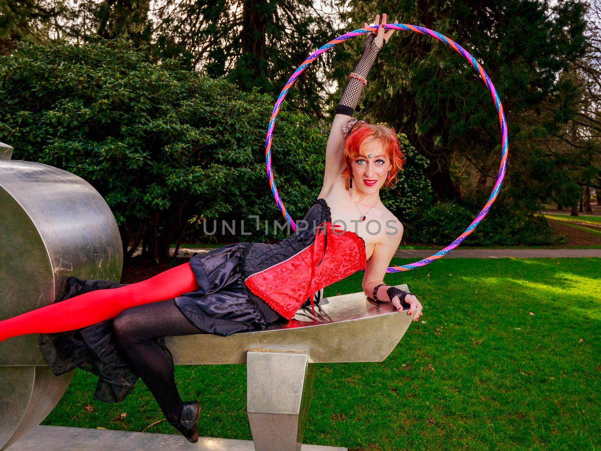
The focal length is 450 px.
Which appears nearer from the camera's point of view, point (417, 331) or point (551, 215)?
point (417, 331)

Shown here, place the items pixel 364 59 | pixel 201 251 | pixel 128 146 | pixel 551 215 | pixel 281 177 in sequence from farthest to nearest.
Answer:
pixel 551 215 > pixel 201 251 > pixel 281 177 > pixel 128 146 > pixel 364 59

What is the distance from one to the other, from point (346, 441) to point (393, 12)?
38.1 feet

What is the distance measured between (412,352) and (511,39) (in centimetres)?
1013

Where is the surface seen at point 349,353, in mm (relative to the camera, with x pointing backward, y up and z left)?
(-2278, -654, -250)

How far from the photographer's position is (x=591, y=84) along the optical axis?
61.6ft

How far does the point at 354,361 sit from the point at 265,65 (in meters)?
8.97

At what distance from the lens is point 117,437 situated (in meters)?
2.96

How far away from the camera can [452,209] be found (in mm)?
13132

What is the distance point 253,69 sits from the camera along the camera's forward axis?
10.1 metres

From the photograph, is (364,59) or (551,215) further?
(551,215)

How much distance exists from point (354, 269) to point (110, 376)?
1.43m

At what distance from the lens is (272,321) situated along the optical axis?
7.91ft

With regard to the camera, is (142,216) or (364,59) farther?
(142,216)

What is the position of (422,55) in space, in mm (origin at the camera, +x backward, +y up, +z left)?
(-13035, 4971, -3565)

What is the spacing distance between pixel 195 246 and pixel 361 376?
7.59 m

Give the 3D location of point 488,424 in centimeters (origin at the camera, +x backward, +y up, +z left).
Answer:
(-342, -152, -144)

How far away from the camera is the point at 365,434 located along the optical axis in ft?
10.6

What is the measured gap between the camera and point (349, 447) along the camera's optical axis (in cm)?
309

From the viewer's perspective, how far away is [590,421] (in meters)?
3.51

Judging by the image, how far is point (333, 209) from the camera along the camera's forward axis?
277cm

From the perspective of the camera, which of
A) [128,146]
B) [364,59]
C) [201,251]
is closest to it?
[364,59]

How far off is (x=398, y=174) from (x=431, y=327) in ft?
24.9
